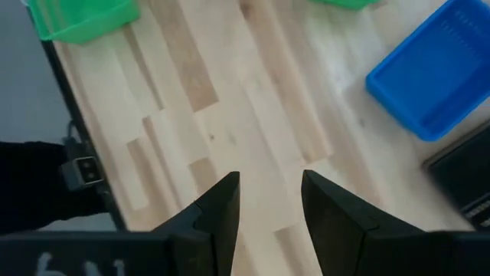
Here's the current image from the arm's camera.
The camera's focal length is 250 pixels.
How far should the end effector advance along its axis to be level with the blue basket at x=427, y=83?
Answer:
Around 26.1 centimeters
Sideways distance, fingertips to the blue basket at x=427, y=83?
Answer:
Right by 24.7 centimeters
